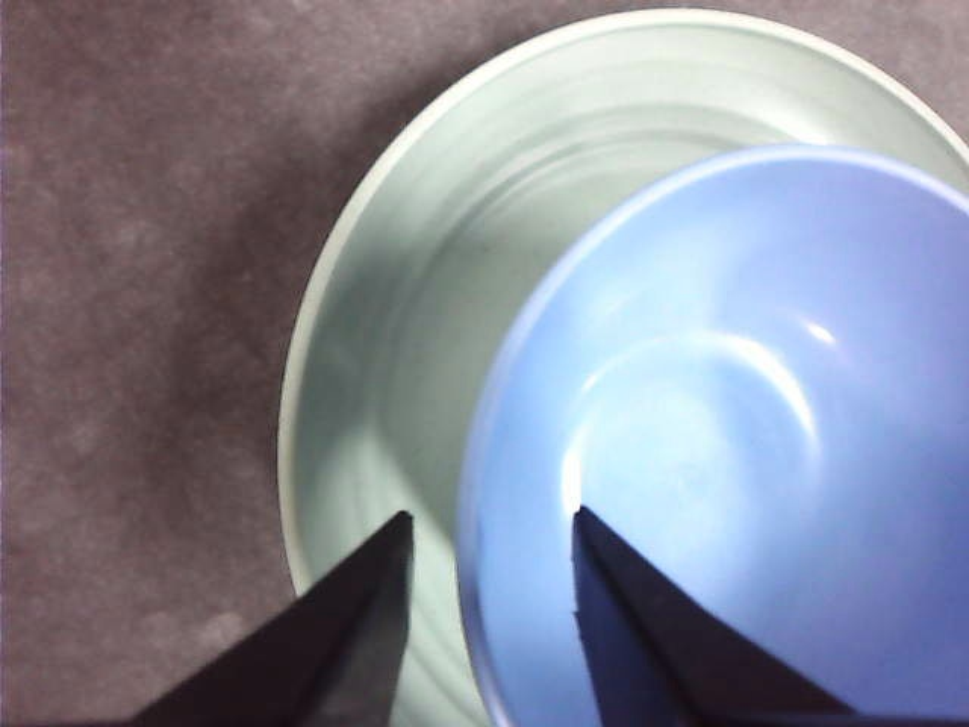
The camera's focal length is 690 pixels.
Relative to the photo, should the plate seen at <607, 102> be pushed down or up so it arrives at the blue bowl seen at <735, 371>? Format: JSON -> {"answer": "down"}
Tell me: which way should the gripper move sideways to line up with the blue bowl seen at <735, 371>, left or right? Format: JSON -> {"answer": "right"}
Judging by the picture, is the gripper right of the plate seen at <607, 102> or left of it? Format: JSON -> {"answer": "left"}
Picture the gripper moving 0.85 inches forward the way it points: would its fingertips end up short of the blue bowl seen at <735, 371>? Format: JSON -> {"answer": true}
